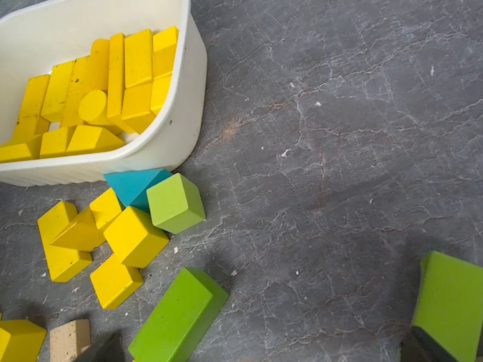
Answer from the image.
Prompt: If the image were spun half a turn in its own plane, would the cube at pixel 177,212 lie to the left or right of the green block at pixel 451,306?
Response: Right.

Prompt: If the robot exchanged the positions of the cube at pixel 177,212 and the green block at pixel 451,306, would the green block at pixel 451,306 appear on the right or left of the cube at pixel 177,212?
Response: Left.

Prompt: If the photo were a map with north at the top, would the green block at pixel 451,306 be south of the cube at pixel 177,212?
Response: Yes.

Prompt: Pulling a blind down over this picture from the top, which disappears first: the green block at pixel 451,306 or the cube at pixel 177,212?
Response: The cube.

